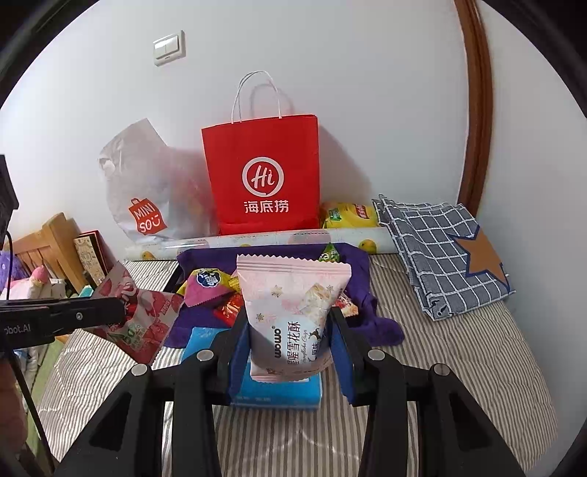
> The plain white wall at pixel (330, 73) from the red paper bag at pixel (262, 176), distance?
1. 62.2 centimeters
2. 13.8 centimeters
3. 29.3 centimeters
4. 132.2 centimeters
3
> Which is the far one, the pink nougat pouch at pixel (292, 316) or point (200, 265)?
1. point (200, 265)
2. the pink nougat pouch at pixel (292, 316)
1
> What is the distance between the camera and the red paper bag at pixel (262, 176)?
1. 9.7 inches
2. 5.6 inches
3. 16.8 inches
3
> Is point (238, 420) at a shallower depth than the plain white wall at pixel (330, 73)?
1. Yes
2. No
1
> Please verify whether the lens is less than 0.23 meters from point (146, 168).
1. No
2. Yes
1
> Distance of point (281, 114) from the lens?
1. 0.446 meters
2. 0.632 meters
1
